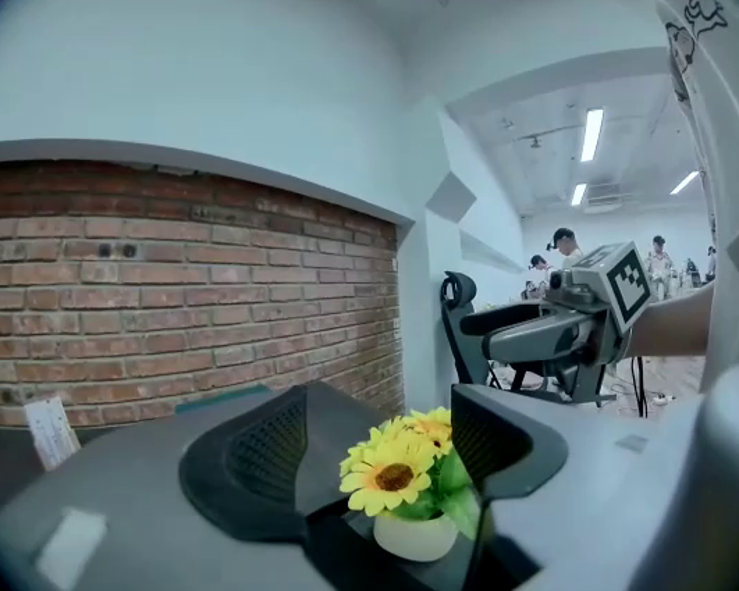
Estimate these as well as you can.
Prompt: Say the depth of the spot at pixel (507, 149).
Response: ~235.8 cm

Prompt: Say the depth of the spot at pixel (276, 399).
Response: ~7.2 cm

Prompt: Say the depth of the spot at pixel (274, 130).
Response: ~48.0 cm

